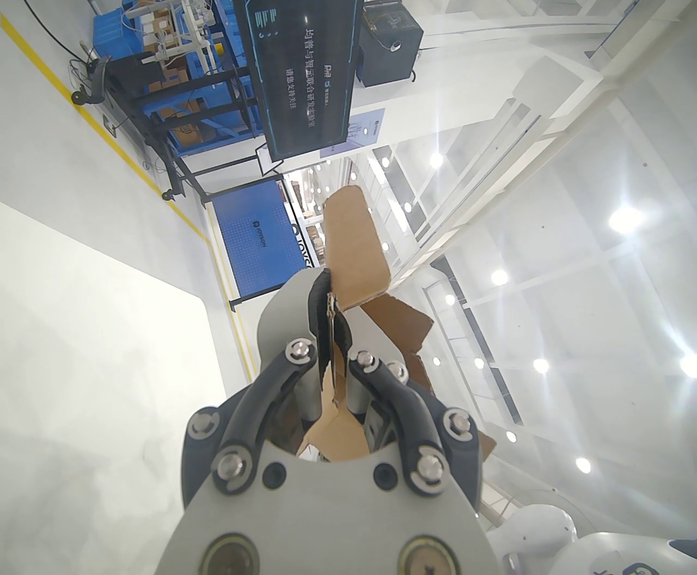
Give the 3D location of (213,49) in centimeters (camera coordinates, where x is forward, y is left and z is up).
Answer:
(203.7, 100.2, 202.1)

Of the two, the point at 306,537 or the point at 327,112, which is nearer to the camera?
the point at 306,537

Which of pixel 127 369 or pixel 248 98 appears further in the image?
pixel 248 98

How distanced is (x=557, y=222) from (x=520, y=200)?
2.278 ft

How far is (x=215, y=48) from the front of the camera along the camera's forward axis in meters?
2.138

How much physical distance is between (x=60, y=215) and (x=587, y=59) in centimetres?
559.2

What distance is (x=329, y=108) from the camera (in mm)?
2154

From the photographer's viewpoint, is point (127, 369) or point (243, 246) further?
point (243, 246)

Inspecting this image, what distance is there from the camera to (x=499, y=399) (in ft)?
16.902

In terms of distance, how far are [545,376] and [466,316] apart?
5.965 feet

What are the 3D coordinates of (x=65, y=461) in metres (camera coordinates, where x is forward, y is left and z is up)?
(0.226, 0.260, -0.164)

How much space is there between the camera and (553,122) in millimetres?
3286

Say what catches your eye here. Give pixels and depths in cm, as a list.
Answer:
- dark display screen (300, 75): 180.2 cm
- blue panel (250, 239): 327.2 cm

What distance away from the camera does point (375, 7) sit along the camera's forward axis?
2.576 m

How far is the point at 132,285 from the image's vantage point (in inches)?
16.67

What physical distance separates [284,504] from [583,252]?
196.22 inches

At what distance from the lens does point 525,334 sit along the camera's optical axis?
4.485m

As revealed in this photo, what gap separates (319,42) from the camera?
1.631m
